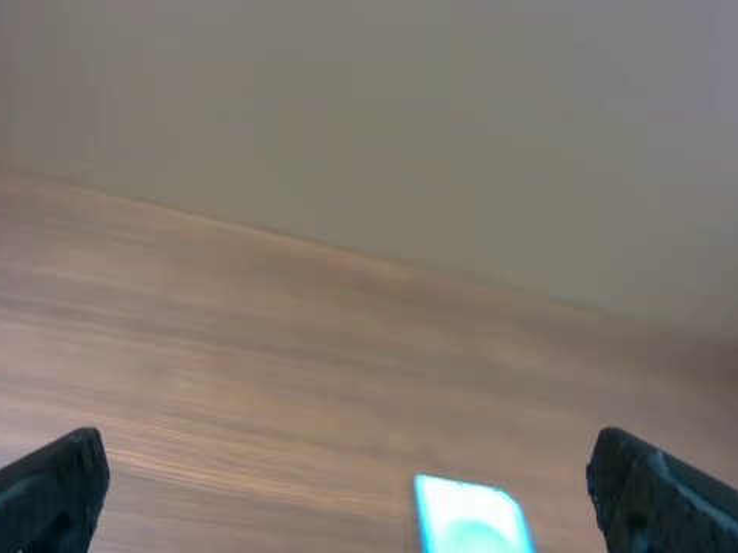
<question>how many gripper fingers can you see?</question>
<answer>Two gripper fingers are visible.</answer>
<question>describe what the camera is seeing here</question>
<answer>Two dark gripper fingers over a brown wood-grain surface, with a bright cyan-white object at the bottom edge and a plain greyish wall behind.</answer>
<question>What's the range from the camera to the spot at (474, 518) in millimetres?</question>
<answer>322 mm.</answer>
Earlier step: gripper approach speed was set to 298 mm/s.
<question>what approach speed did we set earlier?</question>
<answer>It was set to 298 mm/s.</answer>
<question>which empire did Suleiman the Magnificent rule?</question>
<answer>the Ottoman Empire</answer>
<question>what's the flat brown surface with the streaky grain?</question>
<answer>a wood-look surface</answer>
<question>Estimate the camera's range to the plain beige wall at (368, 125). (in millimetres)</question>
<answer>Roughly 577 mm from the viewpoint.</answer>
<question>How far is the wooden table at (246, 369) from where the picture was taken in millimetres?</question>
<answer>That's 388 mm.</answer>
